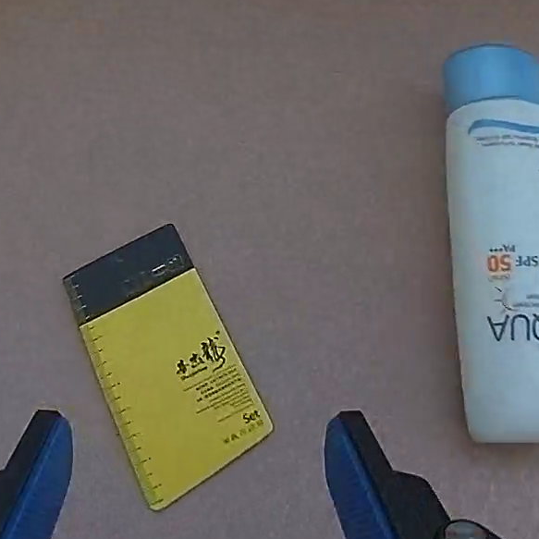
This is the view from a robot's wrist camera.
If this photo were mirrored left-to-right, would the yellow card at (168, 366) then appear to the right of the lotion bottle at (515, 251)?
yes
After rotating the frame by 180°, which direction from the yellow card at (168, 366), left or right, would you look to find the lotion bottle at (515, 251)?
left
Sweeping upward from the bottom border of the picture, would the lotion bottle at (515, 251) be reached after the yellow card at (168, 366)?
yes
